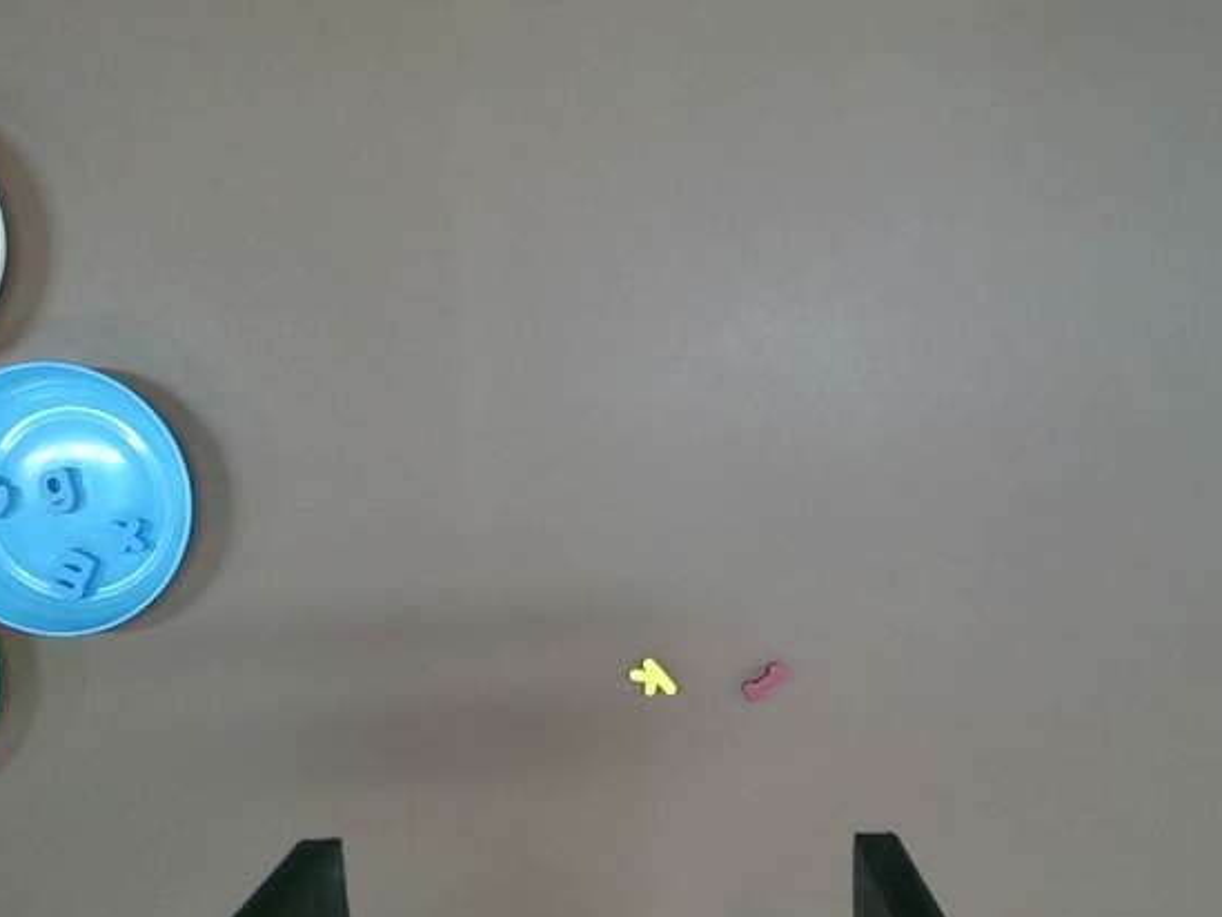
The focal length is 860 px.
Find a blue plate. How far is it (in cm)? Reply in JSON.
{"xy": [65, 488], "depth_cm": 63.4}
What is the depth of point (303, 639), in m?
0.65
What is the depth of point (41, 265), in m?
0.62
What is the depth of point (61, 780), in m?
0.66
